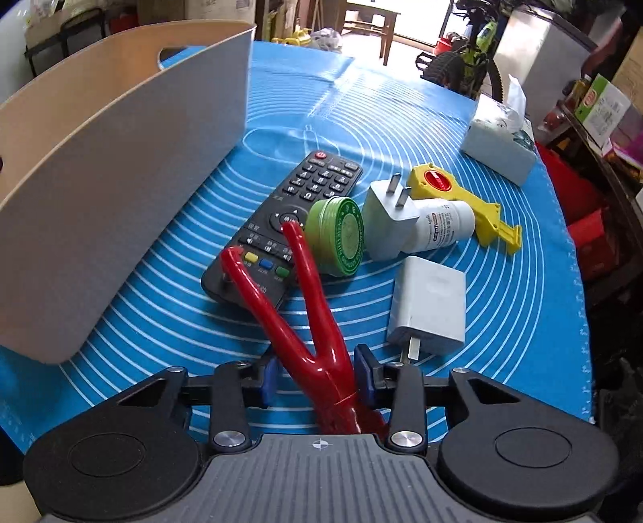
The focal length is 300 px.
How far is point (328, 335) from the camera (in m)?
0.120
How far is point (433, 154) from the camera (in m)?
0.294
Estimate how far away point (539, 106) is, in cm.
89.3
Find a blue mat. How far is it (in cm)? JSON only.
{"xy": [361, 112], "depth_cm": 32.0}
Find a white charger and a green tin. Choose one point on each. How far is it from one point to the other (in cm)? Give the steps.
White charger: pixel (430, 309), depth: about 16.4 cm
Green tin: pixel (337, 235), depth: about 16.3 cm
Gap across the image: about 6.7 cm
Depth gap = 16.4 - 16.3 = 0.1 cm
Straight-line distance = sqrt(gap across the image^2 + depth gap^2) = sqrt(6.7^2 + 0.1^2) = 6.7 cm
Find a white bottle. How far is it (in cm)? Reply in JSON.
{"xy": [440, 225], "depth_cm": 19.2}
